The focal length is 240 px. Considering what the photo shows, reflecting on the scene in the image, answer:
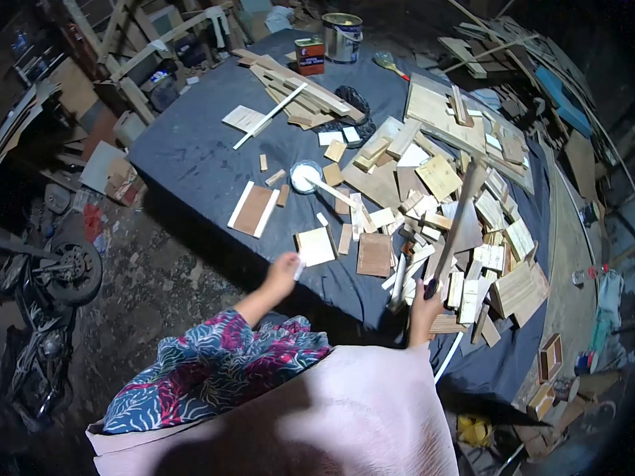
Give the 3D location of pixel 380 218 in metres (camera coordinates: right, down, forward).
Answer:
(0.179, -0.054, 0.672)

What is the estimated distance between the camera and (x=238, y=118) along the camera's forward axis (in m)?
0.804

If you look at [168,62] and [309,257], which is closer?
[309,257]

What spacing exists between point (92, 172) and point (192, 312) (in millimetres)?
1671

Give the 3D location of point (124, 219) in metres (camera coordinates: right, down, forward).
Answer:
(-1.543, -0.156, 1.512)

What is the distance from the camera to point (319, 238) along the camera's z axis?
661 millimetres

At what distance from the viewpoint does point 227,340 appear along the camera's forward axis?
360 millimetres

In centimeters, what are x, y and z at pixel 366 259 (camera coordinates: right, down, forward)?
(13.3, 5.6, 64.6)

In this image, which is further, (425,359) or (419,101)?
(419,101)

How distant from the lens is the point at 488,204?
2.049 feet

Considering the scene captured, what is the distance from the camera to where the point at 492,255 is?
595 millimetres

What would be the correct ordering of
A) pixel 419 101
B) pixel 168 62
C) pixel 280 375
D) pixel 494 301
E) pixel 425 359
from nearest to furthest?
pixel 280 375 → pixel 425 359 → pixel 494 301 → pixel 419 101 → pixel 168 62

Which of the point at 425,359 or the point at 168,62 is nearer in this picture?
the point at 425,359

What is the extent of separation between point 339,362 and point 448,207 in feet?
1.950

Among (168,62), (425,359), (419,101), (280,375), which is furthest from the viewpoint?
(168,62)

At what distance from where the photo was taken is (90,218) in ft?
4.851

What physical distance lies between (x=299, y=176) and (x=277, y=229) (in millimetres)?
168

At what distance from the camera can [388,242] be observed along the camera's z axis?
0.643 m

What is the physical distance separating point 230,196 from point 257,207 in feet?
0.342

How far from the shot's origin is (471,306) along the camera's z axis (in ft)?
1.865

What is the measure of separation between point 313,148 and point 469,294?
66.3 centimetres

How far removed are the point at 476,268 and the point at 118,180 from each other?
2.401 meters

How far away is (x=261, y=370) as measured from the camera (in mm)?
224
